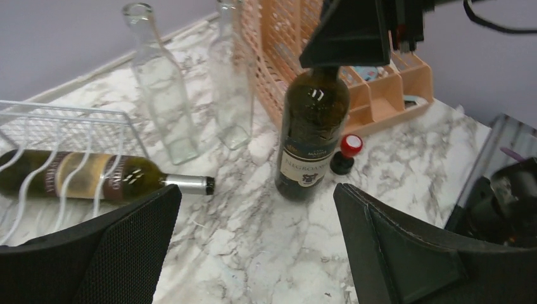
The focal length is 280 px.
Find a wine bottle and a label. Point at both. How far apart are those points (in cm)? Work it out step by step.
Wine bottle: at (316, 107), depth ≈ 28.0 cm
Label: at (306, 158), depth ≈ 33.5 cm
Gap in the image plane ≈ 5.3 cm
Depth gap = 33.5 - 28.0 = 5.5 cm
Total distance = √(gap in the image plane² + depth gap²) = √(5.3² + 5.5²) = 7.6 cm
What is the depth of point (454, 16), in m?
0.56
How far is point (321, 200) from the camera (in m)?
0.47
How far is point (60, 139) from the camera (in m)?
0.49
